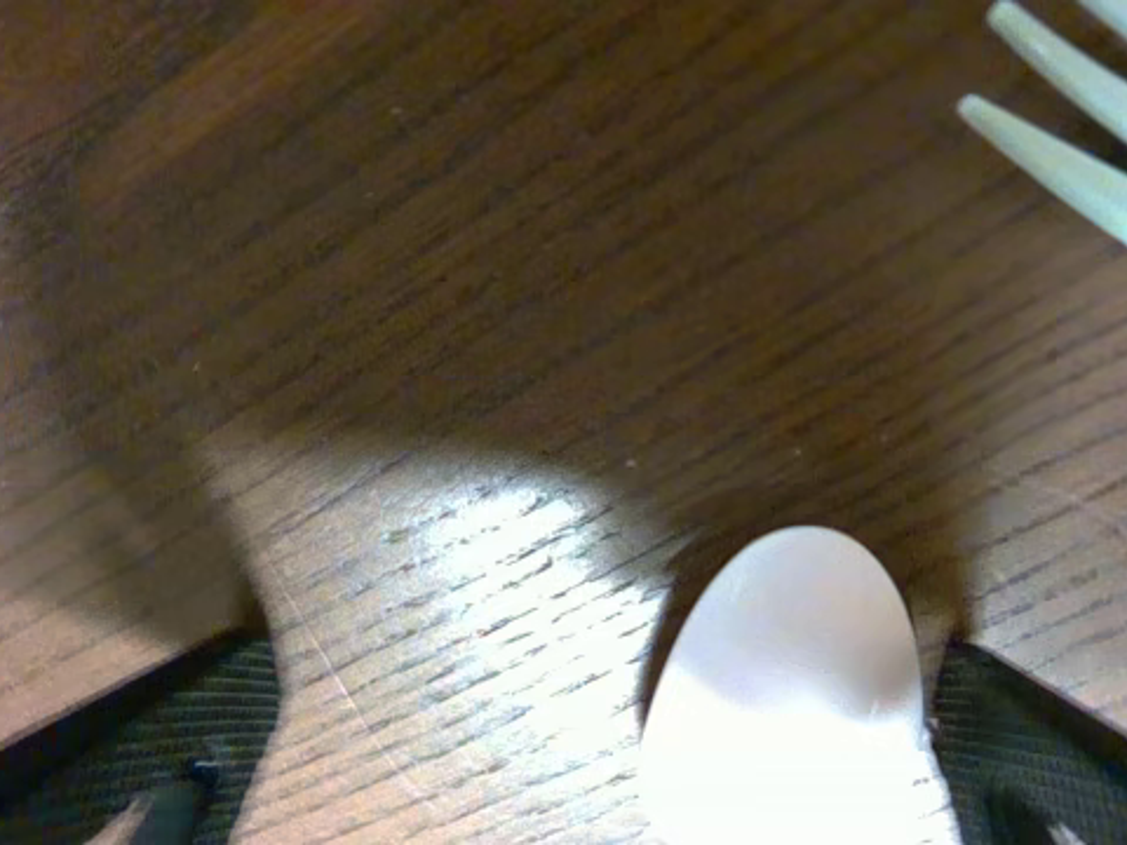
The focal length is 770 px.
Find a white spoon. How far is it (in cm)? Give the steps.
Position in the image: (785, 742)
Opposite edges: (657, 687), (918, 684)
Size in the image = sqrt((918 - 657)^2 + (687 - 684)^2) = 261 px
True size ≈ 3.3 cm
Depth = focal length * true size / size in the image = 770 * 3.3 / 261 = 9.7 cm
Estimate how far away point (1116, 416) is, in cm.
8.0
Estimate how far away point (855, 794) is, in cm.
10.3
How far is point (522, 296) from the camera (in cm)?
7.6
